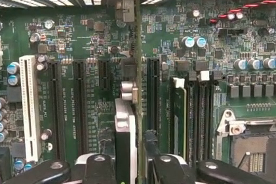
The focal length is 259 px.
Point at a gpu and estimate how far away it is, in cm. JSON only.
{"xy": [126, 140], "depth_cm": 14.5}
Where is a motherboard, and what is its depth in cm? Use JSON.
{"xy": [94, 61], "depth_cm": 21.6}
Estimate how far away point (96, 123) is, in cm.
22.3
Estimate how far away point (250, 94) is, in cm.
22.0
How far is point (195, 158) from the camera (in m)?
0.228
